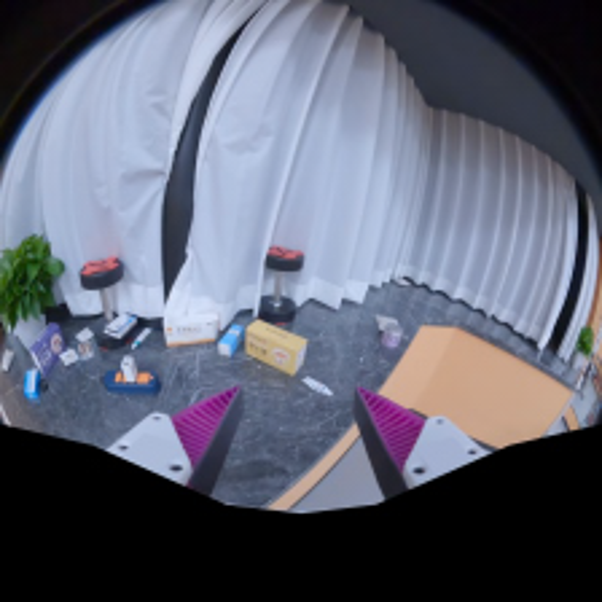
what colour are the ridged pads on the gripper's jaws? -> the ridged pads are purple or magenta.
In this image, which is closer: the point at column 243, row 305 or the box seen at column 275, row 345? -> box seen at column 275, row 345
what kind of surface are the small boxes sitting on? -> they're on a dark grey, marble-look surface with pale veins.
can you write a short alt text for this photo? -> a fisheye view past a two-jawed gripper shows boxes, stools and a plant in front of hanging drapes.
